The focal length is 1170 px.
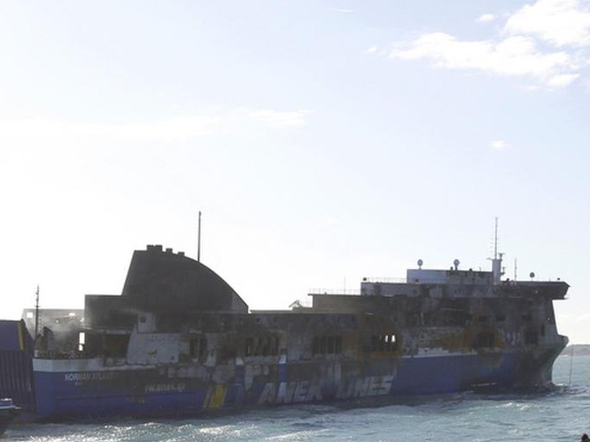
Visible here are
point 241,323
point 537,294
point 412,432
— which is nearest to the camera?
point 412,432

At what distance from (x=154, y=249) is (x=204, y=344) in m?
5.46

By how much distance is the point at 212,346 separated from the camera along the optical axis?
60.0 m

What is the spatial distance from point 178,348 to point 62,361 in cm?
655

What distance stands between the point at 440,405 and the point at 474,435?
15.6 m

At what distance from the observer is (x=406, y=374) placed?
225 ft

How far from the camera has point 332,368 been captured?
215 feet

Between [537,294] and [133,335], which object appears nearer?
[133,335]

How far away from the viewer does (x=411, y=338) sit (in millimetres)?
69015

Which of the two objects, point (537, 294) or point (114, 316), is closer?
point (114, 316)

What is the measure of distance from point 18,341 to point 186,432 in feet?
31.9

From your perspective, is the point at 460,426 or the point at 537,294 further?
the point at 537,294

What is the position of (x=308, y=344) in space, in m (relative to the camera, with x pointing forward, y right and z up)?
(64.88, 0.69, -6.77)

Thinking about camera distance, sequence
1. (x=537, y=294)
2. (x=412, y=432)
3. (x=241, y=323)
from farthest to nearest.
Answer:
(x=537, y=294)
(x=241, y=323)
(x=412, y=432)

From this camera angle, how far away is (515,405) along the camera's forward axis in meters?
67.7

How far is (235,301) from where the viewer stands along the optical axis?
203 feet

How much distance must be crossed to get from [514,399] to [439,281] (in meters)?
8.55

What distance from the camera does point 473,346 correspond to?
72.0 meters

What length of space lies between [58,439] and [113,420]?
7588mm

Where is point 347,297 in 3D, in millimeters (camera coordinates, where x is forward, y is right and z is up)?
(69251, 3014, -4468)

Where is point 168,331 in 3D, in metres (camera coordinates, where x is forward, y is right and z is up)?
(58.11, -6.30, -5.49)

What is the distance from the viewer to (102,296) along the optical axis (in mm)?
57553

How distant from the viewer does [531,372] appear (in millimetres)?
76628
